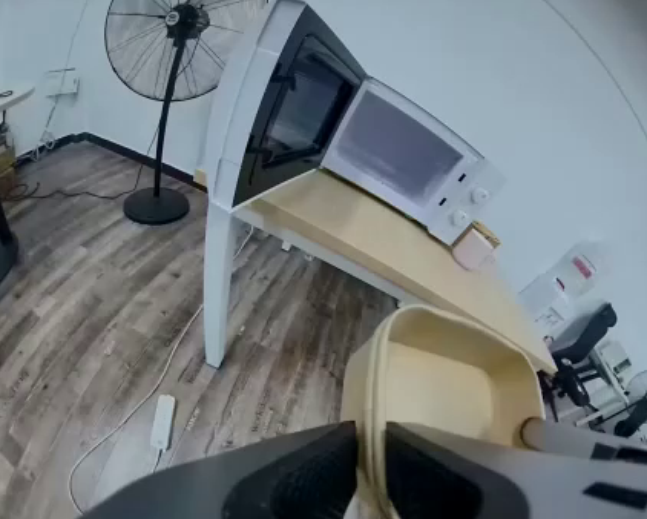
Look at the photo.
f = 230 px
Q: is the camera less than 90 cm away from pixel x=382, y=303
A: No
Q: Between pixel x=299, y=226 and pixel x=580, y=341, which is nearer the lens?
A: Pixel x=299, y=226
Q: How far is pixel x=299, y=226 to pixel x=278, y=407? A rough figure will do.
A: Approximately 78 cm
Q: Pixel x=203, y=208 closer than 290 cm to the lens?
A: Yes
